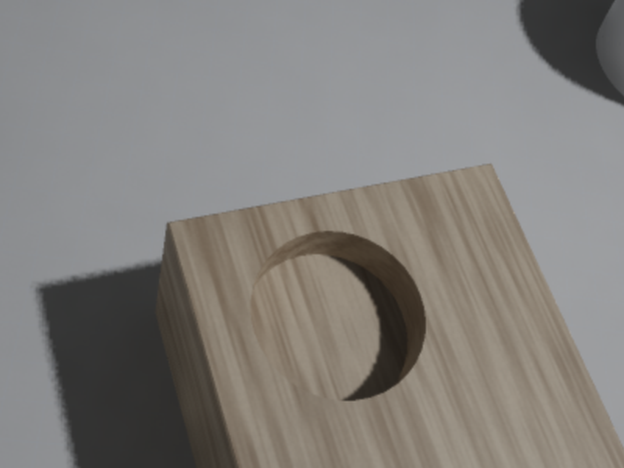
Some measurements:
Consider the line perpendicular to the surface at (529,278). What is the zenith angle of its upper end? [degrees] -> 0°.
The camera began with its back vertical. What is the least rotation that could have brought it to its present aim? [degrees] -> 60°.
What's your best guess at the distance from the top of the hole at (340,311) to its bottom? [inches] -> 0.5 inches.
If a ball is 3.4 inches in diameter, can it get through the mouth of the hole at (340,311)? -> No.
